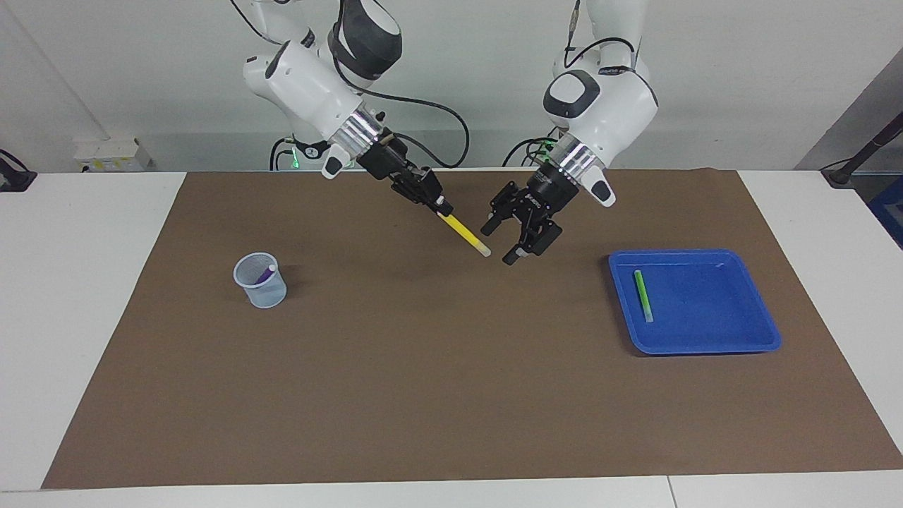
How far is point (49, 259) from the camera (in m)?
1.04
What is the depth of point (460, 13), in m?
1.50
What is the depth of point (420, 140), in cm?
194.8
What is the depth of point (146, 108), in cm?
175.3
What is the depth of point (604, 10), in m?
0.76
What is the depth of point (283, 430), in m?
0.83
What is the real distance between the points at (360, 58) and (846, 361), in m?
1.16
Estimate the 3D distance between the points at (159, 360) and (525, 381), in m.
0.76
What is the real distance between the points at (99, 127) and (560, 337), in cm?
202.7
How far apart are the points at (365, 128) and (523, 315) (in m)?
0.55
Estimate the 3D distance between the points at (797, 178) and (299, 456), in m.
1.49
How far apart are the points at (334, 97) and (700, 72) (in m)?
1.69
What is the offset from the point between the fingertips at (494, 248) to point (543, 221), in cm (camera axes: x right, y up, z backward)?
7.7, 4.2, 4.3
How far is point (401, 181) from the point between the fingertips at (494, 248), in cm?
19.4
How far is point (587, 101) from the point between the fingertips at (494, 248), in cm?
27.5
